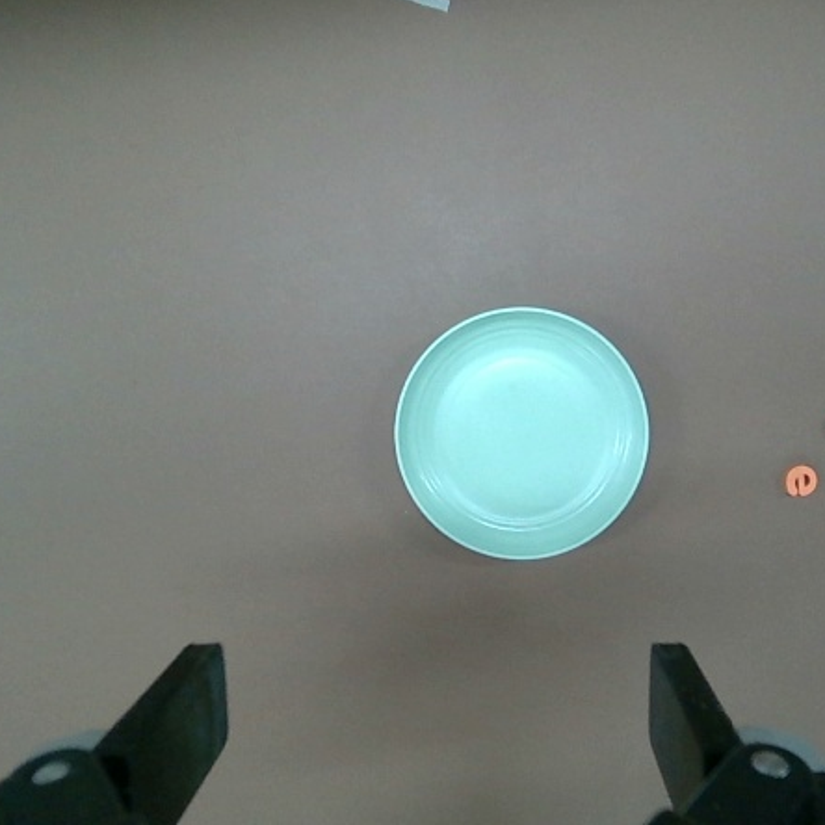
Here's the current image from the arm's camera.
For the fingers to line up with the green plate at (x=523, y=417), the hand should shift 4.0 cm to the right.
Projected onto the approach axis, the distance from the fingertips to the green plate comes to 41.6 cm.
